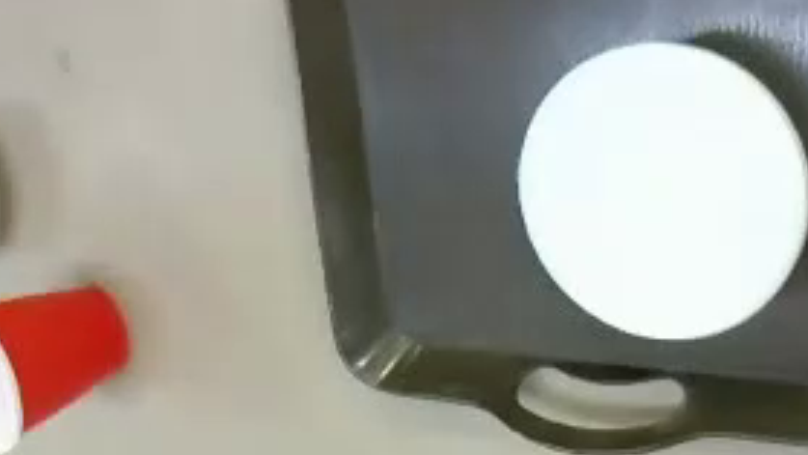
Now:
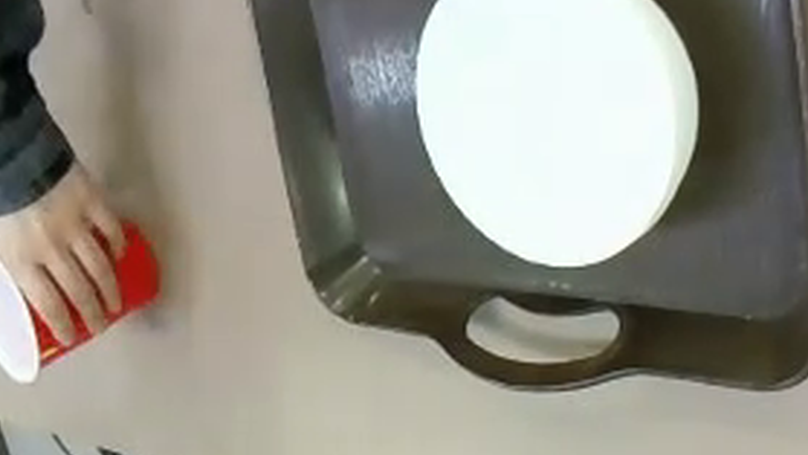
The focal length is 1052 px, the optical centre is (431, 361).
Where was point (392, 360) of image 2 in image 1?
[416, 429]
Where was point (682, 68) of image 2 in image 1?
[807, 159]
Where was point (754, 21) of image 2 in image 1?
out of view
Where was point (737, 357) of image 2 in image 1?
out of view
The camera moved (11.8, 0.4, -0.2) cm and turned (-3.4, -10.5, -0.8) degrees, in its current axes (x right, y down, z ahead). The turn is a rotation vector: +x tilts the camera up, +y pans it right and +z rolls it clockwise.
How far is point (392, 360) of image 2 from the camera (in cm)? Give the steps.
Match in image 1: (416, 429)
Lens distortion: small
With the camera's turn undone = (416, 429) rotated by (3.4, 10.5, 0.8) degrees = (610, 368)
Disparity in x = 610 - 392 = 218 px
Pixels from centre = 610 - 431 = 179 px
Depth = (focal length × move right - pixels from centre × move ahead) / disparity = (1052 × 11.8 - 179 × (-0.2)) / 218 = (12413.6 - (-35.8)) / 218 = 12449.4 / 218 = 57.1 cm
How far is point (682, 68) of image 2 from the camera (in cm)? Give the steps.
Match in image 1: (807, 159)
Lens distortion: too large to triangulate
Estimated depth ≈ 32.3 cm
